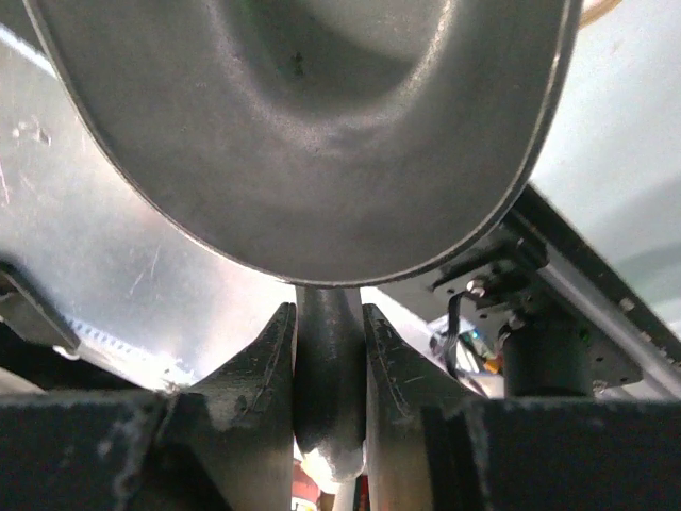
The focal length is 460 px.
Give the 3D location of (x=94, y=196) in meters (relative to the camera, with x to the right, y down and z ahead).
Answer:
(-0.197, -0.047, 0.360)

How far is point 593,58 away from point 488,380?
31.9 cm

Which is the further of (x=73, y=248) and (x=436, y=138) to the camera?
(x=73, y=248)

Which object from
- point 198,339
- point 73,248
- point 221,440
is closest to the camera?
point 221,440

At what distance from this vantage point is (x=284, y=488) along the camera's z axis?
104 millimetres

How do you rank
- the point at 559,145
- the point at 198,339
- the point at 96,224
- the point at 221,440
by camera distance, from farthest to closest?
the point at 198,339 → the point at 96,224 → the point at 559,145 → the point at 221,440

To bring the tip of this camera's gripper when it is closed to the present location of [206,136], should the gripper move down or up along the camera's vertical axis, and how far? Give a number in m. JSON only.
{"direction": "up", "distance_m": 0.044}

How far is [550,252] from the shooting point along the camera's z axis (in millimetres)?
330

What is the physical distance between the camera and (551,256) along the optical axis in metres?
0.33

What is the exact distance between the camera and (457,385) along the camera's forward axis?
0.08 m

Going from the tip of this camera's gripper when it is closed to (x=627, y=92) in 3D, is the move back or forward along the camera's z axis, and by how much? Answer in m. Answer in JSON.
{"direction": "forward", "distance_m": 0.077}

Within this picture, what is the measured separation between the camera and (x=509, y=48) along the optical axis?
70 millimetres

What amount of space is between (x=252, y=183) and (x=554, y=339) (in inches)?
12.11

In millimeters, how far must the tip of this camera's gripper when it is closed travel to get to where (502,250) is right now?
209

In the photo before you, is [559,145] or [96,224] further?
[96,224]

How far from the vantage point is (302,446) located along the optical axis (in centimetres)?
11.2

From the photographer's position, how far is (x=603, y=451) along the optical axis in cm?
3.3

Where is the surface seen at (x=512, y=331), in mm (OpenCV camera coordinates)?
(137, 61, 368)

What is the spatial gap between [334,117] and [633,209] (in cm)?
24.6

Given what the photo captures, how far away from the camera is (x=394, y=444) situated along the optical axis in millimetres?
71

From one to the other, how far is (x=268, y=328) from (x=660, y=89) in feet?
0.74

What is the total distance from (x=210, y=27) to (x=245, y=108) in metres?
0.02

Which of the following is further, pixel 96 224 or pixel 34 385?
pixel 34 385

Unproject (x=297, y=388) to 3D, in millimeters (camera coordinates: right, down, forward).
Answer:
(-11, 33, 112)

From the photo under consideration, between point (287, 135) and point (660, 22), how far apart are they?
19.3 cm

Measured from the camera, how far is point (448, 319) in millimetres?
376

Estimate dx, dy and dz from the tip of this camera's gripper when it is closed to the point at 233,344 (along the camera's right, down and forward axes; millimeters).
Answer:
(-116, 81, 358)
